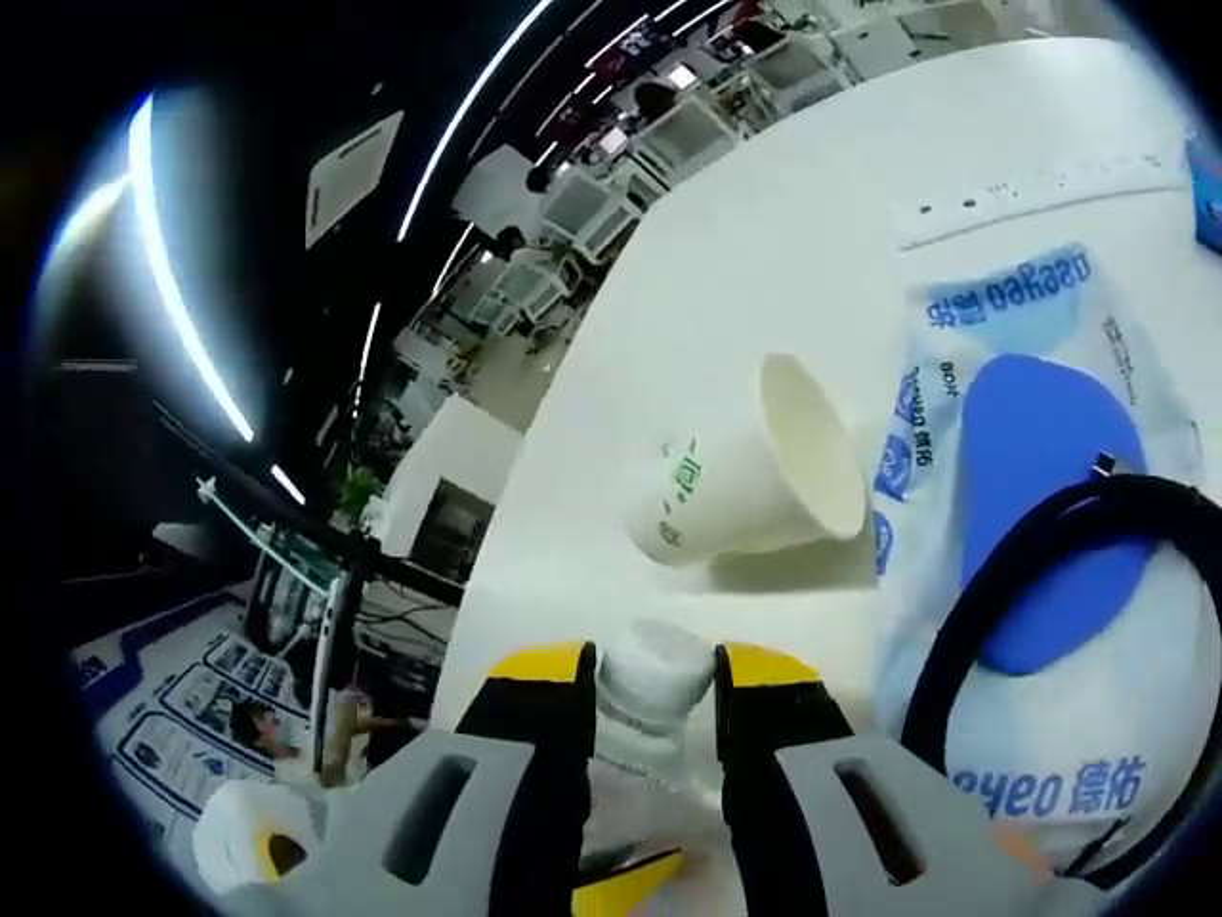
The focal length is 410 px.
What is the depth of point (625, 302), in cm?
49.7
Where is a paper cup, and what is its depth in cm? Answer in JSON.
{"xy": [774, 482], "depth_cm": 11.3}
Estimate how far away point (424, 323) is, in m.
4.393
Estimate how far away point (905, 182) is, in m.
0.216
